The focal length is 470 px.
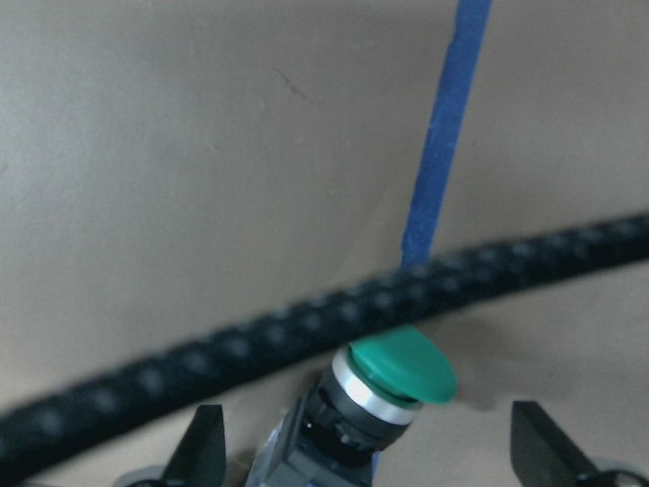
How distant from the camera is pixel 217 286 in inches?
6.35

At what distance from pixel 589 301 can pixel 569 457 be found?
64 mm

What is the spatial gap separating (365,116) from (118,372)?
0.12 m

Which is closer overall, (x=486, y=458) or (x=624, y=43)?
(x=624, y=43)

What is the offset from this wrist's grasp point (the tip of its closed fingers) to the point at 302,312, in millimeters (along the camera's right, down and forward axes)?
(-21, -34, 0)

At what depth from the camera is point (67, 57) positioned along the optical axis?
150 millimetres

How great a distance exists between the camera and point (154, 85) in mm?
150

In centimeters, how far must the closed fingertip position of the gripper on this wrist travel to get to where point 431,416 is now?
2.6

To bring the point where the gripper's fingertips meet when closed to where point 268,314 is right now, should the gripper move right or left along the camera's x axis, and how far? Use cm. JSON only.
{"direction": "left", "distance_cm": 3.3}

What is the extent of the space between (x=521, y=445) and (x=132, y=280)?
0.13 m

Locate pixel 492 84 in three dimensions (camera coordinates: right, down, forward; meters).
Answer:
(0.052, -0.050, 0.147)

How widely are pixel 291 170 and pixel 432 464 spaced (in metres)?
0.12

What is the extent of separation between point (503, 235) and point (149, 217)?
0.12 meters

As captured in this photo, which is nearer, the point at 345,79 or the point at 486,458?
the point at 345,79

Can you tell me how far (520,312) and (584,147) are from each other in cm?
5.7

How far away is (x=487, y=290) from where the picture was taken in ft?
0.52

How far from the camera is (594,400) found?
16.4 centimetres

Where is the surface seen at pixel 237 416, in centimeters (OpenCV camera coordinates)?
(-3.2, 6.2, 16.9)

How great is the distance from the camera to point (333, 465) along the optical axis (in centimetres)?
13.3

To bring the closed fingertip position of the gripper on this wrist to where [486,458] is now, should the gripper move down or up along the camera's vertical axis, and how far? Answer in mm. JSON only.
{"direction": "down", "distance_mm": 19}

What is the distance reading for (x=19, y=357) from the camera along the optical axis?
0.551ft

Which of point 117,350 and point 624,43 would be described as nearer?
point 624,43

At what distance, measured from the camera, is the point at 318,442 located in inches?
5.27

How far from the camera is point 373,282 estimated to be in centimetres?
15.9

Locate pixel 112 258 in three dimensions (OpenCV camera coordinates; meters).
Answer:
(-0.073, 0.004, 0.160)
